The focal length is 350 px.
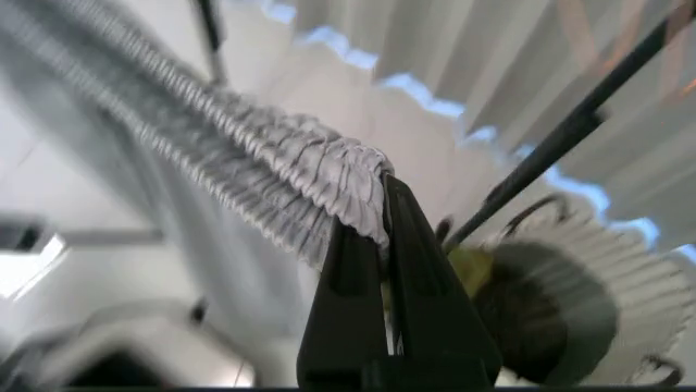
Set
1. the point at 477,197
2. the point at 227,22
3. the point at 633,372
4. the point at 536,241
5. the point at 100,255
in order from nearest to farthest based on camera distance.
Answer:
the point at 633,372
the point at 536,241
the point at 100,255
the point at 477,197
the point at 227,22

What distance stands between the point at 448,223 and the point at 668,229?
2.450ft

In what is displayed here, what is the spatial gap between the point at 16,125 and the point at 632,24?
1819 millimetres

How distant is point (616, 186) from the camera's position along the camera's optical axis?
1.212 meters

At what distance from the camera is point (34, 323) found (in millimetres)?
900

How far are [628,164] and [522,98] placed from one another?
15.82 inches

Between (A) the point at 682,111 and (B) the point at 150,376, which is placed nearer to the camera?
(B) the point at 150,376

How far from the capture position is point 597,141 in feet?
3.636

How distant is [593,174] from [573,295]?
546mm

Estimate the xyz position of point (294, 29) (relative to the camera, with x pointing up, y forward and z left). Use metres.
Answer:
(0.717, 1.508, 0.223)

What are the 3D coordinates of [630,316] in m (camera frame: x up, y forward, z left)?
(-0.265, 0.765, -0.628)

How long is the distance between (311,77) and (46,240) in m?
1.038

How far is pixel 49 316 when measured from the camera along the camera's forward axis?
91.2 centimetres

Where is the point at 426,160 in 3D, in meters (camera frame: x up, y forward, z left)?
(0.132, 1.308, -0.301)

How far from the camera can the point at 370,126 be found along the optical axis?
1.346 meters

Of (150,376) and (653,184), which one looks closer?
(150,376)

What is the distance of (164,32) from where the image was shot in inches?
56.66

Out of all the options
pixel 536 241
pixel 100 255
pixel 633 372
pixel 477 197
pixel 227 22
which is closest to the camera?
pixel 633 372

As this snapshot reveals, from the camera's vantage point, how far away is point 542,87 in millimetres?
1090

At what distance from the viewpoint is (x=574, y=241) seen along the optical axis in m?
0.793

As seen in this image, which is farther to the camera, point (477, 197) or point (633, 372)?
point (477, 197)

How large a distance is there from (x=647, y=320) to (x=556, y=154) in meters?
0.492

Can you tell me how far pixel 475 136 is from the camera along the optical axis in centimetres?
136.5
